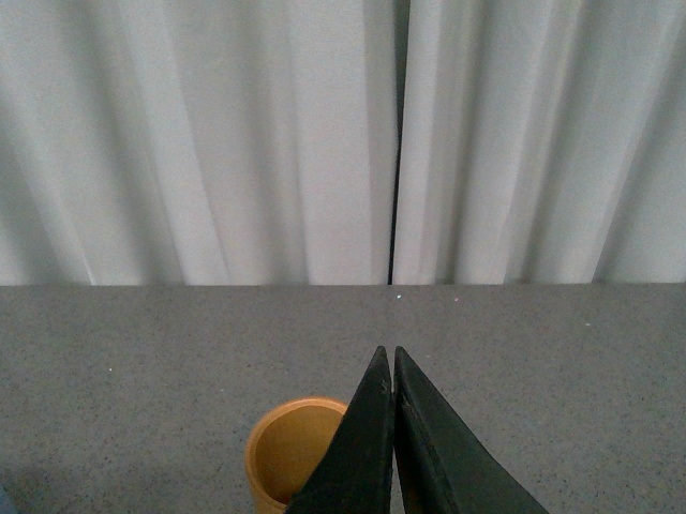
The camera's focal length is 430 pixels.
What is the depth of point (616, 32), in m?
0.49
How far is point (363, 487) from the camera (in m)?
0.06
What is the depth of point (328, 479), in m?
0.06
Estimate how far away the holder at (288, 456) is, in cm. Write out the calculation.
Real span ≈ 7.4 cm
Opposite edges: (251, 494), (319, 397)
Apparent span = √((319 - 251)² + (494 - 397)²) = 118 px
Depth = focal length × real span / apparent span = 430 × 7.4 / 118 = 27.0 cm
